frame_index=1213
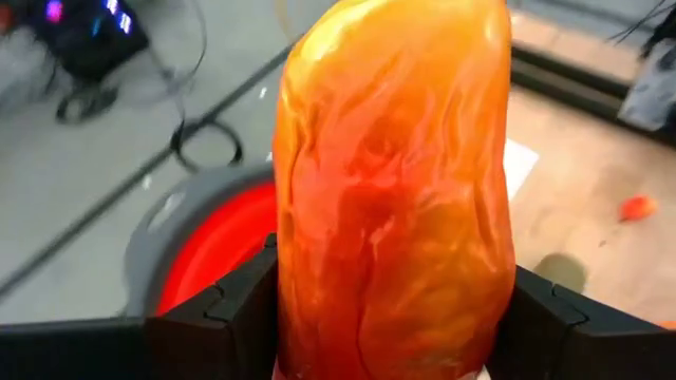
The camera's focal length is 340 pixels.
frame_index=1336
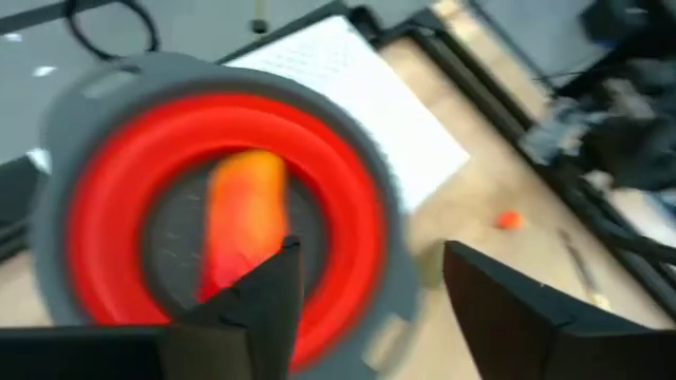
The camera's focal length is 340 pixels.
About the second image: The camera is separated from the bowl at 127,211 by 21.2cm.
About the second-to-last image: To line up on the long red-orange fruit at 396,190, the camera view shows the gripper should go up.
